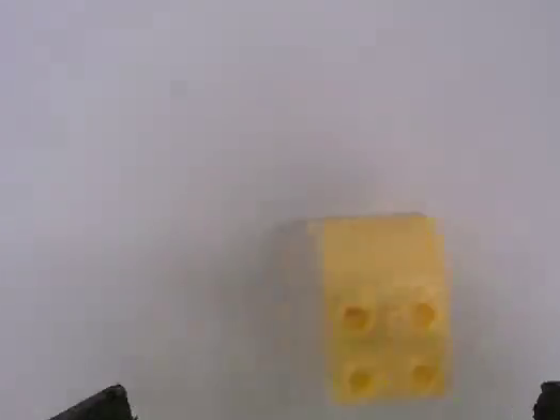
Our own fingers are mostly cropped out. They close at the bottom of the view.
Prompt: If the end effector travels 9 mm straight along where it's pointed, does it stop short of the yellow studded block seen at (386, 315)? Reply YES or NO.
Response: YES

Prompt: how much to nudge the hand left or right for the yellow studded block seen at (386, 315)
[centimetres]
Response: right 1.3 cm

